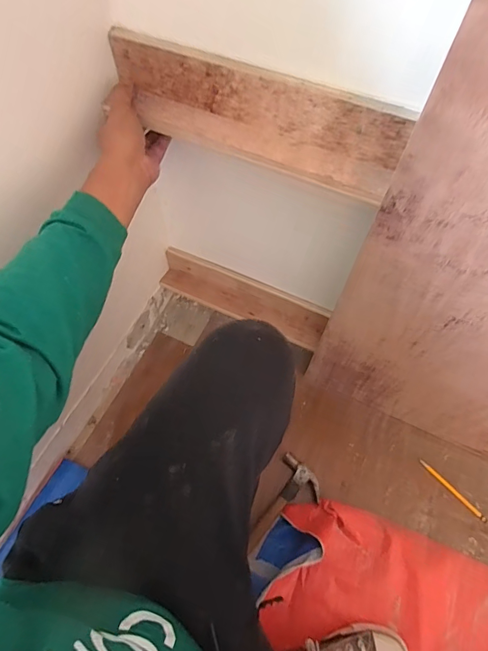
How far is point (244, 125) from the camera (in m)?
0.428
